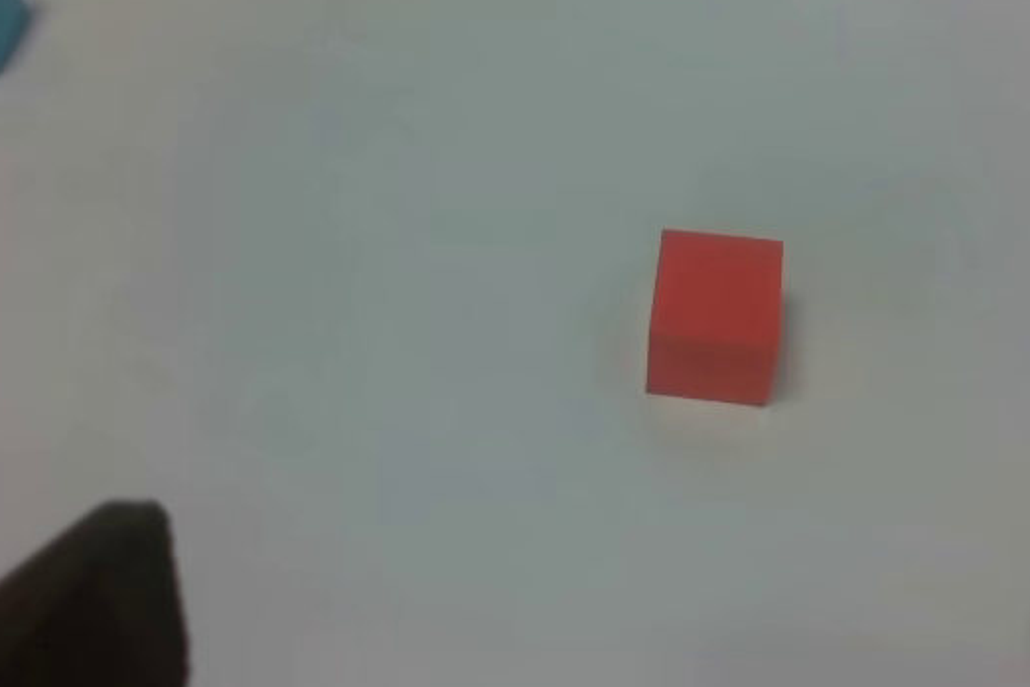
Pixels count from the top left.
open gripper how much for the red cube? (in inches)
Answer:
about 1.6 in
